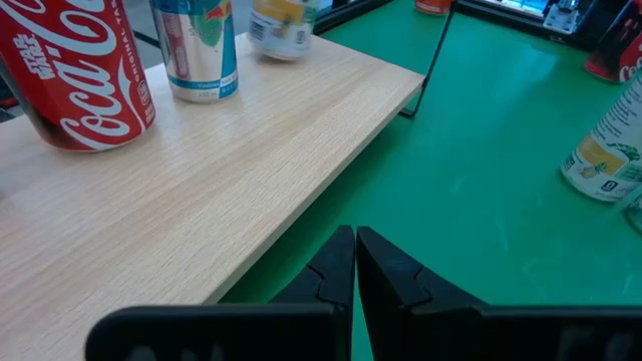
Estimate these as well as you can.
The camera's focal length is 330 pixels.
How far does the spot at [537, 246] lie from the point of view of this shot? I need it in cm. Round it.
Looks like 26 cm.
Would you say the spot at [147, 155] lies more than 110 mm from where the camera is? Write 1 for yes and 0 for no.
1
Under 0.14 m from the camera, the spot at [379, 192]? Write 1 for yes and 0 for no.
0
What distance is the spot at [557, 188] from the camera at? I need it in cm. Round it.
Close to 31 cm.
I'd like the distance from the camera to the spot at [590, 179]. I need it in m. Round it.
The spot at [590, 179] sits about 0.30 m away.
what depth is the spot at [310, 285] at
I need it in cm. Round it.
7 cm from the camera.
